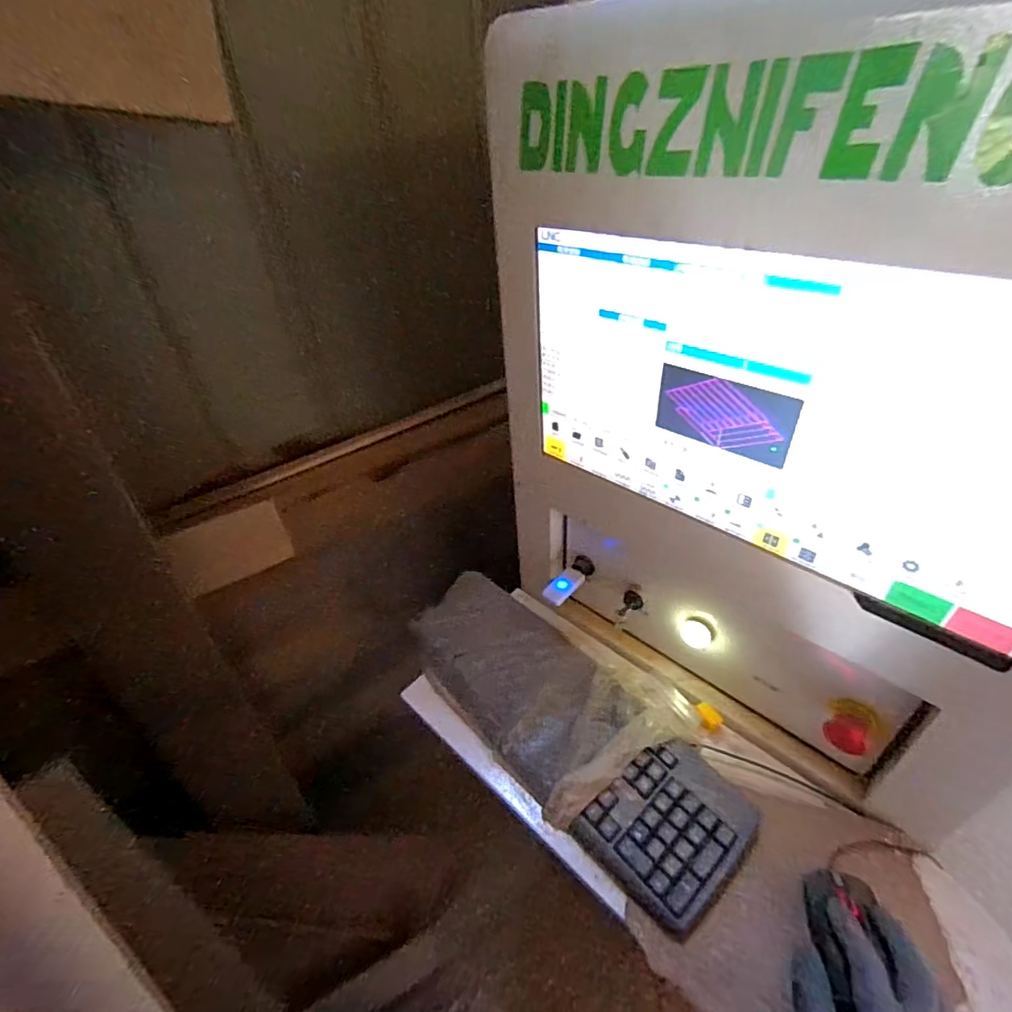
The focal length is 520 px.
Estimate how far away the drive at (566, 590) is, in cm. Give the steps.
Endpoints: (547, 602), (578, 571)
Physical size: about 5.6 cm
Apparent size = sqrt((578 - 547)^2 + (602 - 571)^2) = 44 px
Depth = focal length * physical size / apparent size = 520 * 5.6 / 44 = 66.2 cm
